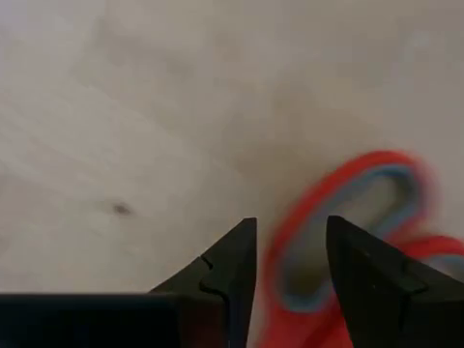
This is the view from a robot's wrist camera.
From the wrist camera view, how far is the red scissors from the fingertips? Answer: 3.7 cm
